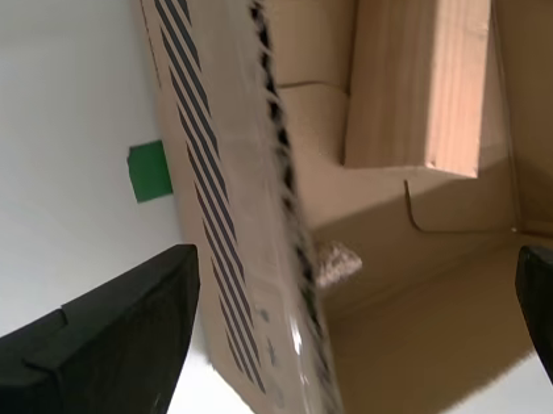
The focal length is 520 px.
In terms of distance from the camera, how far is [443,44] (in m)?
0.220

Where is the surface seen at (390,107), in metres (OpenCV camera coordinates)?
(0.053, -0.047, 0.239)

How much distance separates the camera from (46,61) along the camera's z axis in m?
0.212

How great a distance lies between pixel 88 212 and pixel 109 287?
0.494 feet

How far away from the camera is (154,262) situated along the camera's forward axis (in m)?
0.096

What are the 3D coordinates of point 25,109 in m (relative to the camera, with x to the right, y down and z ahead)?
(-0.101, -0.039, 0.210)

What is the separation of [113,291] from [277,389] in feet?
0.357

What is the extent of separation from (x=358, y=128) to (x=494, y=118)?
12.2 cm

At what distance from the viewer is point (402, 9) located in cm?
23.7

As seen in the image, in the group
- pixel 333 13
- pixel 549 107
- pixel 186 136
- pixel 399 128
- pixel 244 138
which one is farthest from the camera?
pixel 549 107

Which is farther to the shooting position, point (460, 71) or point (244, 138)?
point (460, 71)

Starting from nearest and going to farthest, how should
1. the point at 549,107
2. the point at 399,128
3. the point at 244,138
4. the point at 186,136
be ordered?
the point at 244,138 → the point at 186,136 → the point at 399,128 → the point at 549,107

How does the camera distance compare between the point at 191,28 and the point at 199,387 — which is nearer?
the point at 191,28

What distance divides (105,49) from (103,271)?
96mm

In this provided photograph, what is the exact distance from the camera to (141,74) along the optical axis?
23.0 cm

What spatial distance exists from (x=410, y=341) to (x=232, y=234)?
109 millimetres

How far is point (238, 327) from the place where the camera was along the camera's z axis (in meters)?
0.199

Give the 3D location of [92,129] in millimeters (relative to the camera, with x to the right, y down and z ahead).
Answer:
(-79, -33, 222)

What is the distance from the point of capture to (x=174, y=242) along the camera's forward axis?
243 millimetres

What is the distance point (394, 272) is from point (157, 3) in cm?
19.2

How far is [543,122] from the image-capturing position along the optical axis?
1.020ft

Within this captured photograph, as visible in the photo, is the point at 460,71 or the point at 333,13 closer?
the point at 460,71

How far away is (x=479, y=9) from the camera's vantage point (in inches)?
9.08
